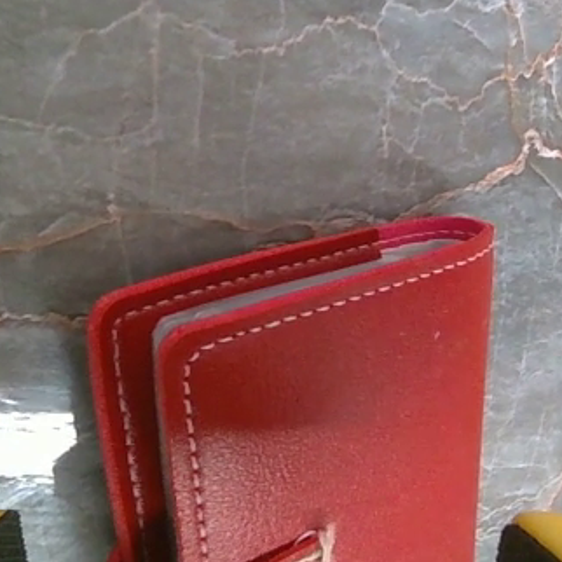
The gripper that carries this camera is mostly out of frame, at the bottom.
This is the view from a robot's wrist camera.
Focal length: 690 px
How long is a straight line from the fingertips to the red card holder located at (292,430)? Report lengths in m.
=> That's about 0.017 m.
